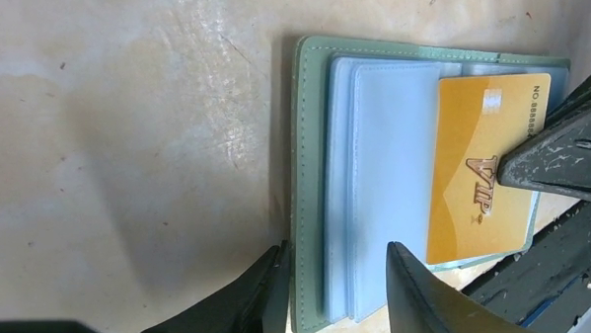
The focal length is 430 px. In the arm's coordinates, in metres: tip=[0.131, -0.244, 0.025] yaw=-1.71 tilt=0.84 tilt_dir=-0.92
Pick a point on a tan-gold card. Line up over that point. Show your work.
Tan-gold card: pixel (493, 106)
Where the gripper would land: (331, 250)
Offset right in the picture ≈ 0.079 m
Offset up in the picture ≈ 0.045 m
Picture right, in the arm's axes = (cos(yaw), sin(yaw)) = (cos(-1.71), sin(-1.71)) = (-0.139, -0.990)
Picture up, in the arm's axes = (-sin(yaw), cos(yaw)) = (0.990, -0.139)
Move = offset right · picture right + offset up · picture up = 0.079 · (-0.139, -0.990) + 0.045 · (0.990, -0.139) = (0.034, -0.084) m
New position = tip + move = (0.131, -0.244) + (0.034, -0.084) = (0.165, -0.328) m
Distance to move = √(0.034² + (-0.084)²) = 0.091 m
Lined up before moving (within 0.02 m)? 0.091 ≥ 0.02, so no
